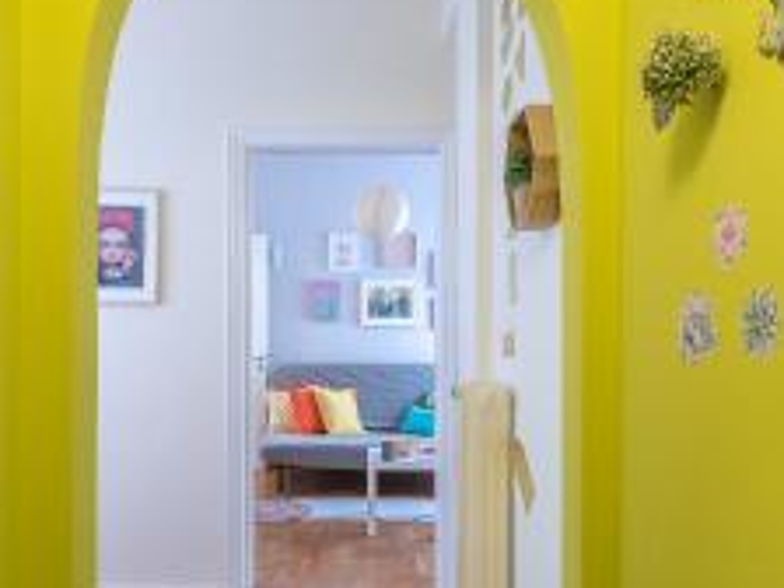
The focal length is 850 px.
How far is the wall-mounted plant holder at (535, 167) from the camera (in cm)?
184.3
